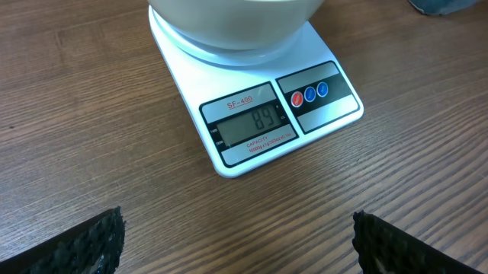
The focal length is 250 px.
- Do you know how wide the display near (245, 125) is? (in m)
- about 0.02 m
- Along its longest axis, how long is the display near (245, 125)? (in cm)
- about 5 cm
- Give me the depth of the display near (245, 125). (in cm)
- about 20 cm
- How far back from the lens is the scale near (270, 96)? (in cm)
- about 21 cm
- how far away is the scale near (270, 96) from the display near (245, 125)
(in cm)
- about 4 cm
